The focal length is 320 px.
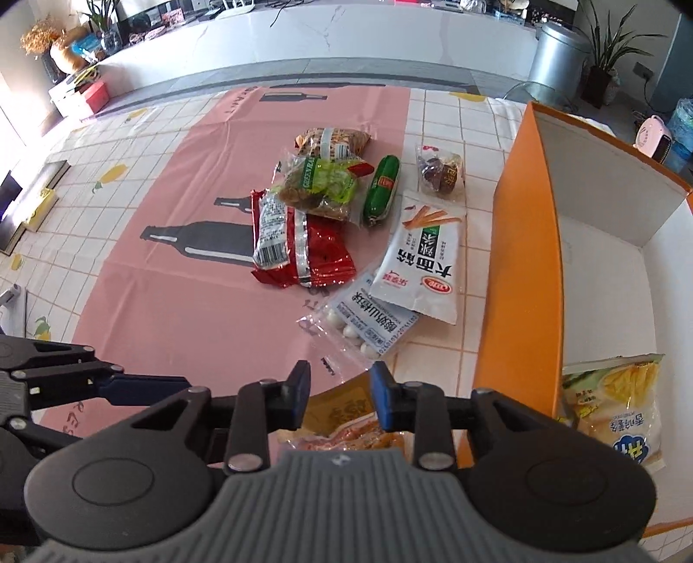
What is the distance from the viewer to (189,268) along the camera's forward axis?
0.939ft

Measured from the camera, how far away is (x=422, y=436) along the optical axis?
0.07 meters

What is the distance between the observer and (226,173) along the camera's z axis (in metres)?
0.34

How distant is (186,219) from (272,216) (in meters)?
0.11

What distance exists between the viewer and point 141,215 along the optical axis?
0.33 metres

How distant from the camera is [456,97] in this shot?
1.302 feet

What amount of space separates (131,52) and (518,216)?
2205 millimetres

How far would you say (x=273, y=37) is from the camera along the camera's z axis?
4.074ft

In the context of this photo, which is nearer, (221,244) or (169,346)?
(169,346)

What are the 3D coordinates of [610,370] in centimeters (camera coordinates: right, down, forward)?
(20.5, 6.0, 17.9)

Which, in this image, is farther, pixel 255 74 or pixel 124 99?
pixel 124 99

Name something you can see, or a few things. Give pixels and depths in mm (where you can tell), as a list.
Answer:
- orange box (524, 259): 179 mm
- white packet (427, 259): 248 mm
- green sausage (381, 188): 289 mm
- metal bin (558, 56): 893 mm
- white counter (346, 39): 1237 mm
- yellow-and-white bag (614, 407)

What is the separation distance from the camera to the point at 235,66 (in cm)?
139.5

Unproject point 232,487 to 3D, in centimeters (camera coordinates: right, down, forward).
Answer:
(-1.9, 3.4, 4.7)

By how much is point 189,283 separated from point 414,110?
350 mm

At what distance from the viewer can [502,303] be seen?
0.21 metres

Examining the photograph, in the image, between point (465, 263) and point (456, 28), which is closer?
point (465, 263)

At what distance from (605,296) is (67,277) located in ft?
2.00
